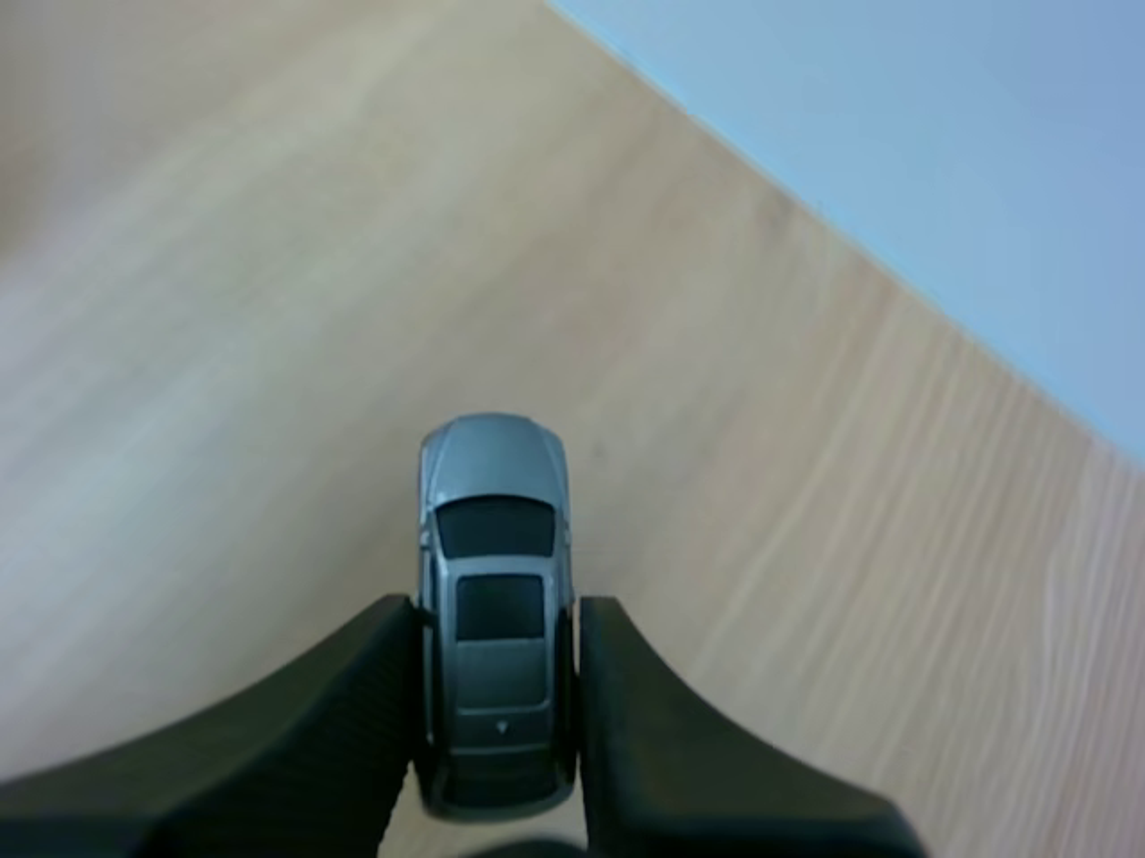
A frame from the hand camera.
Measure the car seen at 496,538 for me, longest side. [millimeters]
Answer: ~65 millimeters.
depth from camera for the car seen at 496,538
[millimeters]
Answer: ~111 millimeters.
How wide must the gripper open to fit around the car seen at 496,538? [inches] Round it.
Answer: ~1 inch.
